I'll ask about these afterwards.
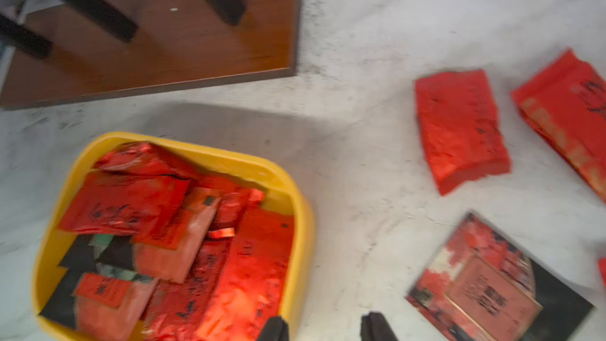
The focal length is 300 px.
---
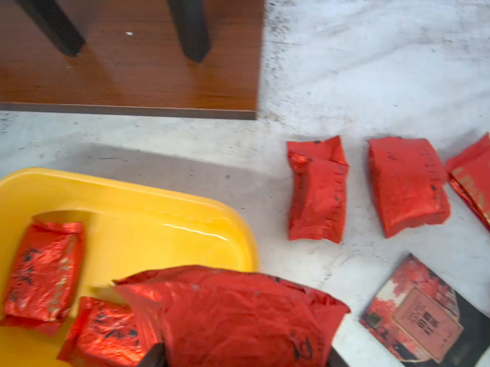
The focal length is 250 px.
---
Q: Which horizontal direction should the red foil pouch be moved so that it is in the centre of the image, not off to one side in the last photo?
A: Left.
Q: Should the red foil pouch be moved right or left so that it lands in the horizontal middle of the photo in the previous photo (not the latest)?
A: Right.
